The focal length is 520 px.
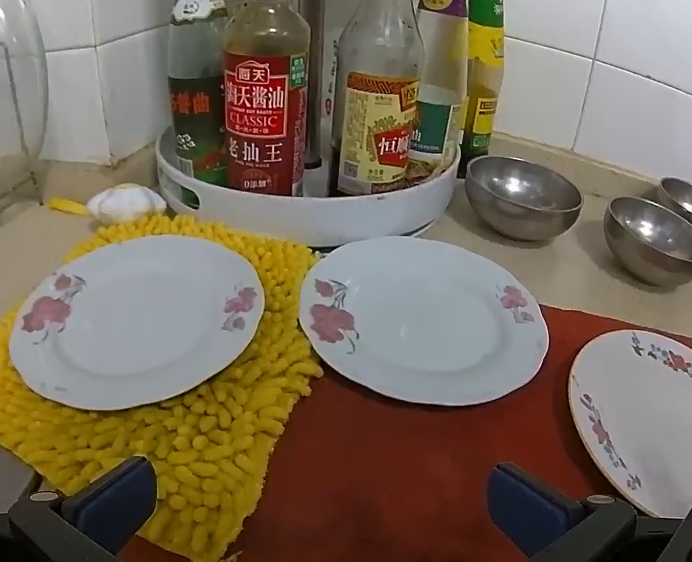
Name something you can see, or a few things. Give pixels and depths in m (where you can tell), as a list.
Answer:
- yellow mat [161,466]
- wire rack [11,92]
- white turntable rack [306,204]: 0.390 m
- red cloth [396,500]: 0.251 m

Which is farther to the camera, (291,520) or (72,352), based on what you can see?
(72,352)

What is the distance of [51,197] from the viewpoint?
0.504 m

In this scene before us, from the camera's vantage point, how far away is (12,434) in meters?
0.245

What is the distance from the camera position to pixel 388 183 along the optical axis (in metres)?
0.413

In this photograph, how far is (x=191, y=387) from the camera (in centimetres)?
27.3

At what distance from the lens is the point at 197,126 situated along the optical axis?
0.405m

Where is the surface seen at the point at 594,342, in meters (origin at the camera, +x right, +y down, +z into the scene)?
(0.182, 0.041, 0.345)

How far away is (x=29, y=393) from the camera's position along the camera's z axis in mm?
267

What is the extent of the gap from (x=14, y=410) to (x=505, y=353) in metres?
0.319

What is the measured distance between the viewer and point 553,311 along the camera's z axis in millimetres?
395

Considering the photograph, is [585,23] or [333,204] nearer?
[333,204]

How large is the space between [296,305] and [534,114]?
42.8 cm

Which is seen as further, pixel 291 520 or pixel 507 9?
pixel 507 9

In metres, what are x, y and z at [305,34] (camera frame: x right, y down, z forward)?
(-0.028, -0.182, 0.347)

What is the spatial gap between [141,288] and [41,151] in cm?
27.8

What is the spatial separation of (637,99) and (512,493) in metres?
0.592

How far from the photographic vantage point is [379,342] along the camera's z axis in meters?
0.340
